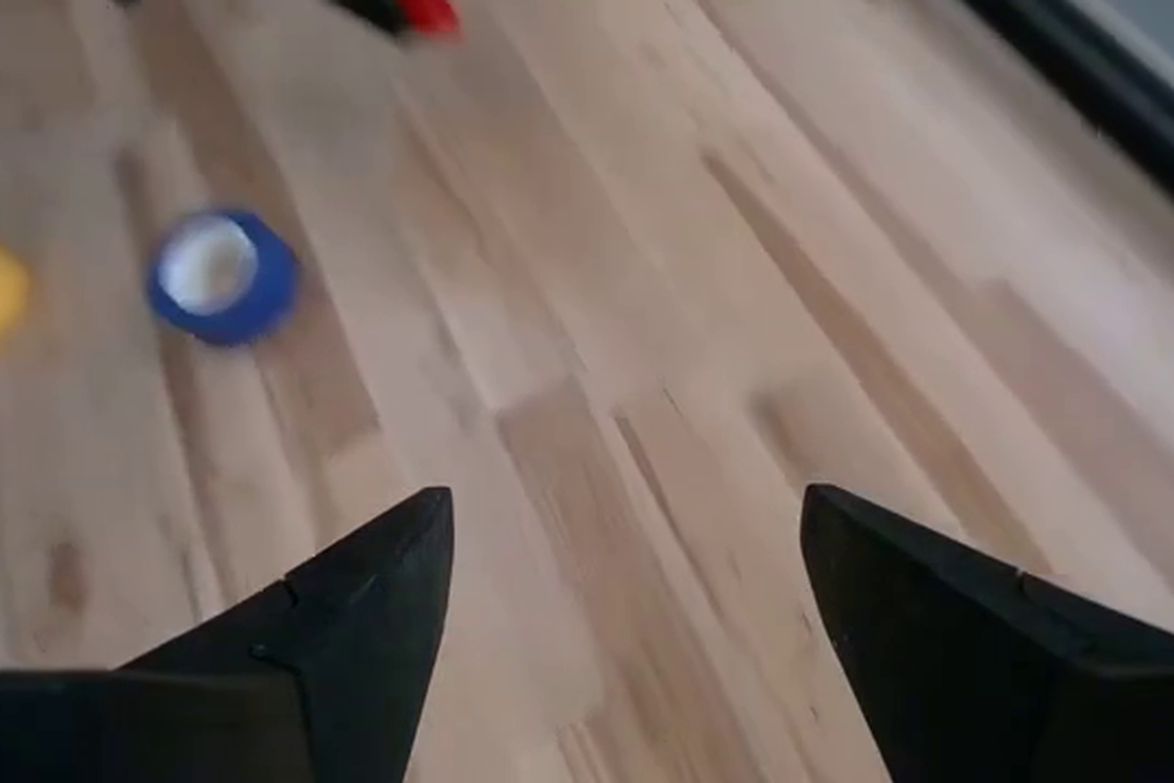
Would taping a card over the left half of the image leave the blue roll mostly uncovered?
no

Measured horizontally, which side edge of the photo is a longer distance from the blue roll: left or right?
right

